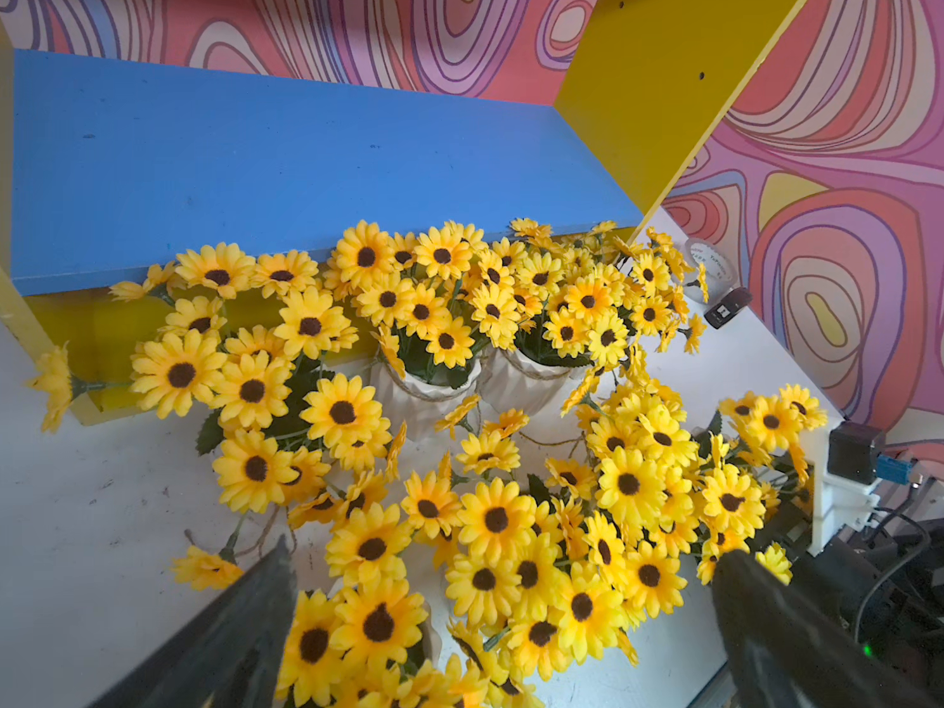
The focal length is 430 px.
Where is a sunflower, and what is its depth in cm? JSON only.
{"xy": [218, 267], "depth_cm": 22.1}
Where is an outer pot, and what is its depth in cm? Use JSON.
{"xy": [417, 402], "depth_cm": 33.2}
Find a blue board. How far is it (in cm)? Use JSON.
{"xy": [163, 159], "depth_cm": 27.8}
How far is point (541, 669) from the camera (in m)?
0.207
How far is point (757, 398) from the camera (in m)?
0.331
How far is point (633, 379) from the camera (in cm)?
34.7
